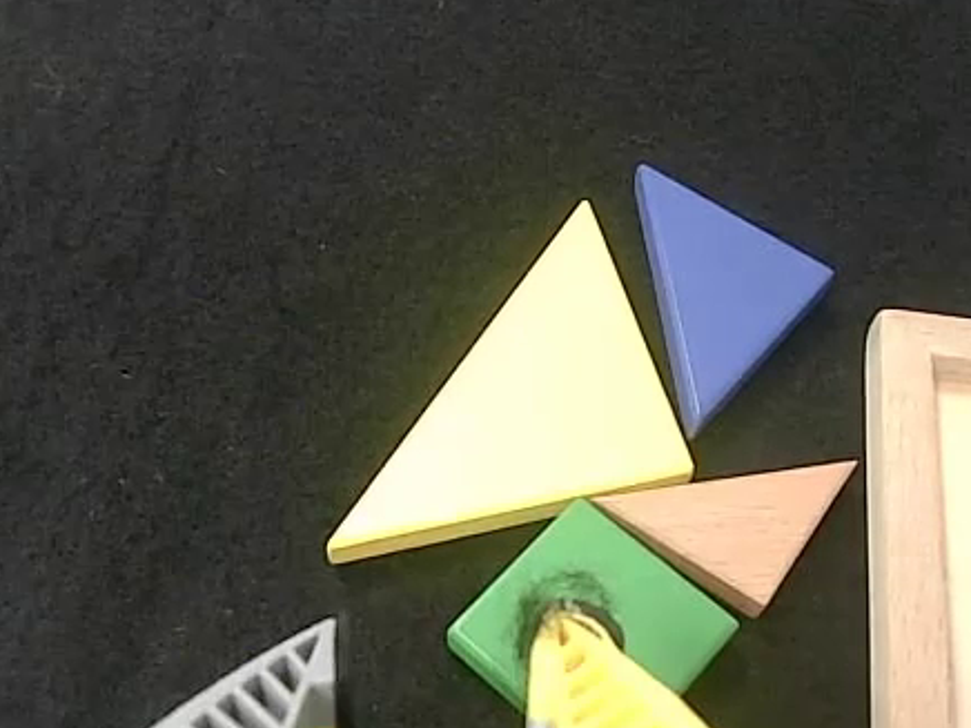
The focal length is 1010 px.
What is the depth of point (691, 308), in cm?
19.9
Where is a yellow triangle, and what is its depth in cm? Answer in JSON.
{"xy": [551, 412], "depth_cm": 18.8}
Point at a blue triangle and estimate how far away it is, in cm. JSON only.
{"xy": [736, 286], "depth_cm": 20.0}
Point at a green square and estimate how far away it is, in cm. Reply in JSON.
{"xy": [586, 562], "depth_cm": 17.2}
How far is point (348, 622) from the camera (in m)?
0.179
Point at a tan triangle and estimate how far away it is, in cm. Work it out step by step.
Pixel: (736, 535)
Endpoints: (724, 478), (743, 613)
Size in pixels = √((743 - 724)² + (613 - 478)²) = 136 px
True size ≈ 2.4 cm
Depth = focal length · true size / size in pixels = 1010 · 2.4 / 136 = 17.8 cm
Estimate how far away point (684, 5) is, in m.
0.250
